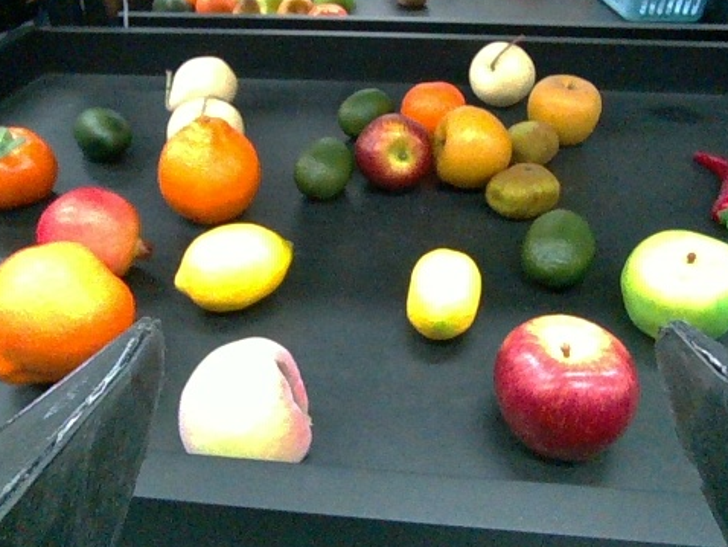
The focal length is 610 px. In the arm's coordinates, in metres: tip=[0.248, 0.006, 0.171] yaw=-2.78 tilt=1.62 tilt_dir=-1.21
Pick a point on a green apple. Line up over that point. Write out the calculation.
Green apple: at (684, 282)
Where the gripper would land: below the picture
Gap right in the picture ~ 0.222 m
Gap up in the picture ~ 0.279 m
Picture right, in the arm's axes = (cos(yaw), sin(yaw)) = (cos(-2.78), sin(-2.78)) = (-0.935, -0.354)
Picture up, in the arm's axes = (-sin(yaw), cos(yaw)) = (0.354, -0.935)
Move = gap right * picture right + gap up * picture up = 0.222 * (-0.935, -0.354) + 0.279 * (0.354, -0.935) = (-0.109, -0.339) m
Goal = tip + move = (0.248, 0.006) + (-0.109, -0.339) = (0.139, -0.333) m
Distance to move = sqrt((-0.109)**2 + (-0.339)**2) = 0.356 m
Lined up before moving (within 0.02 m)? 0.356 >= 0.02, so no
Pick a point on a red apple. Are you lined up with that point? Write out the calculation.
Red apple: at (565, 384)
Where the gripper would land: below the picture
Gap right in the picture ~ 0.105 m
Gap up in the picture ~ 0.176 m
Picture right, in the arm's axes = (cos(yaw), sin(yaw)) = (cos(-2.78), sin(-2.78)) = (-0.935, -0.354)
Picture up, in the arm's axes = (-sin(yaw), cos(yaw)) = (0.354, -0.935)
Move = gap right * picture right + gap up * picture up = 0.105 * (-0.935, -0.354) + 0.176 * (0.354, -0.935) = (-0.036, -0.202) m
Goal = tip + move = (0.248, 0.006) + (-0.036, -0.202) = (0.212, -0.196) m
Distance to move = sqrt((-0.036)**2 + (-0.202)**2) = 0.205 m
Lined up (within 0.02 m)? 0.205 >= 0.02, so no
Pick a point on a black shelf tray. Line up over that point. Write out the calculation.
Black shelf tray: at (372, 413)
Where the gripper would land: below the picture
Gap right in the picture ~ -0.004 m
Gap up in the picture ~ 0.219 m
Picture right, in the arm's axes = (cos(yaw), sin(yaw)) = (cos(-2.78), sin(-2.78)) = (-0.935, -0.354)
Picture up, in the arm's axes = (-sin(yaw), cos(yaw)) = (0.354, -0.935)
Move = gap right * picture right + gap up * picture up = -0.004 * (-0.935, -0.354) + 0.219 * (0.354, -0.935) = (0.081, -0.203) m
Goal = tip + move = (0.248, 0.006) + (0.081, -0.203) = (0.329, -0.197) m
Distance to move = sqrt(0.081**2 + (-0.203)**2) = 0.219 m
Lined up before moving (within 0.02 m)? 0.219 >= 0.02, so no
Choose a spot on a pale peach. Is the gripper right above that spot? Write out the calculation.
Pale peach: at (245, 403)
Where the gripper would land: below the picture
Gap right in the picture ~ -0.074 m
Gap up in the picture ~ 0.169 m
Picture right, in the arm's axes = (cos(yaw), sin(yaw)) = (cos(-2.78), sin(-2.78)) = (-0.935, -0.354)
Picture up, in the arm's axes = (-sin(yaw), cos(yaw)) = (0.354, -0.935)
Move = gap right * picture right + gap up * picture up = -0.074 * (-0.935, -0.354) + 0.169 * (0.354, -0.935) = (0.129, -0.132) m
Goal = tip + move = (0.248, 0.006) + (0.129, -0.132) = (0.377, -0.126) m
Distance to move = sqrt(0.129**2 + (-0.132)**2) = 0.185 m
Lined up (within 0.02 m)? 0.185 >= 0.02, so no
